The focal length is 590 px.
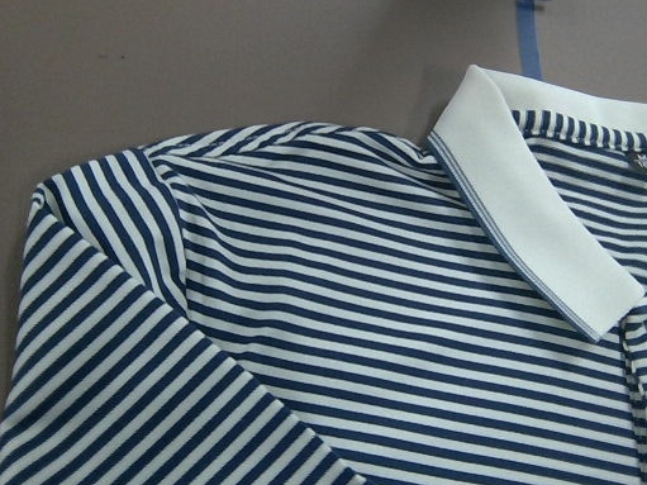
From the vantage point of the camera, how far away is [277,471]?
18.1 cm

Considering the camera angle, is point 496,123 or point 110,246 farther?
point 496,123

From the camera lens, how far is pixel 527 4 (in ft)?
0.95

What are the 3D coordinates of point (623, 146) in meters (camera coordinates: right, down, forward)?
(0.133, -0.043, 0.257)

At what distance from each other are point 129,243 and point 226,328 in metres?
0.04

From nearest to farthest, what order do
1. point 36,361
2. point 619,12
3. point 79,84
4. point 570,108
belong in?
point 36,361 → point 79,84 → point 570,108 → point 619,12

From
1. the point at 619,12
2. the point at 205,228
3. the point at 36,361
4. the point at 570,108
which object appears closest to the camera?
the point at 36,361

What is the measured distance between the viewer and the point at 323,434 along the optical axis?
19.2 cm

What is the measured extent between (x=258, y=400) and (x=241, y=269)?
0.153ft

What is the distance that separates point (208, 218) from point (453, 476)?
0.12 metres

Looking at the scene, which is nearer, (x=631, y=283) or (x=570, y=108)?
(x=631, y=283)

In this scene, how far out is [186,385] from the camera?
0.18 m

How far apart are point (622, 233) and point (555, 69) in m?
0.09

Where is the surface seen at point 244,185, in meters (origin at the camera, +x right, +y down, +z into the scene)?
(-0.029, -0.021, 0.215)

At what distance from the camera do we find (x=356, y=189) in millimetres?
227

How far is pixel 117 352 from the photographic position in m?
0.18

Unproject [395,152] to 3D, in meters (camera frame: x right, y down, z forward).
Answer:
(0.028, -0.035, 0.228)

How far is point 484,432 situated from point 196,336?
103 millimetres

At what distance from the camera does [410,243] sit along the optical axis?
0.23 meters

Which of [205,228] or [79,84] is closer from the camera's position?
[205,228]

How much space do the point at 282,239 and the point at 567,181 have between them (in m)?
0.13

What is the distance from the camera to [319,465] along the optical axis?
0.18 meters

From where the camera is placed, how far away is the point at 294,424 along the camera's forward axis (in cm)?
18.6
